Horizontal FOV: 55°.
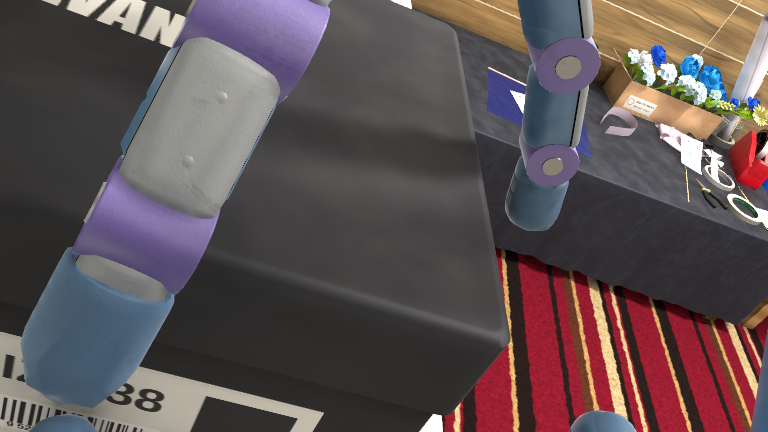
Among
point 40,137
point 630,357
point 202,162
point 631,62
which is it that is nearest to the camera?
point 202,162

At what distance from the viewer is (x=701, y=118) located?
6.829 ft

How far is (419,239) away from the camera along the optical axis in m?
0.218

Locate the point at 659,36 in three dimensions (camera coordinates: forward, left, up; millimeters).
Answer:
(2048, -772, 503)

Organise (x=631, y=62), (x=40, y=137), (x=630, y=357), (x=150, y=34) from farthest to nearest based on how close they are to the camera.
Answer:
1. (x=631, y=62)
2. (x=630, y=357)
3. (x=150, y=34)
4. (x=40, y=137)

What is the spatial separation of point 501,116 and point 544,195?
1465 millimetres

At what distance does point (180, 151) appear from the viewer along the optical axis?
125 mm

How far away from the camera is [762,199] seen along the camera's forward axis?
2000mm

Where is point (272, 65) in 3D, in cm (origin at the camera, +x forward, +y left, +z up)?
(12.9, 2.0, 2.7)

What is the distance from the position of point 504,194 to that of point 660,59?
68.1cm

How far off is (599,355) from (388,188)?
1.617 meters

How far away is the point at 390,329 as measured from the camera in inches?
7.63

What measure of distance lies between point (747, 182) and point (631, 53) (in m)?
0.486

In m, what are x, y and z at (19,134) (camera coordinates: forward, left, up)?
(0.182, 0.091, 0.020)

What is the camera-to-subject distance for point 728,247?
71.99 inches

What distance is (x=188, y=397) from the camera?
21.9cm

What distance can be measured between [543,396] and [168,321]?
1457 millimetres

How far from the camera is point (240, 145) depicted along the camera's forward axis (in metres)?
0.129

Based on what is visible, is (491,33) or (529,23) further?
(491,33)

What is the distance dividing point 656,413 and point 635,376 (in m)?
0.100

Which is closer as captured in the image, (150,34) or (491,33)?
(150,34)

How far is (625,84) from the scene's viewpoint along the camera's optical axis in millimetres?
2020

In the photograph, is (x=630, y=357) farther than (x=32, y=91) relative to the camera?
Yes
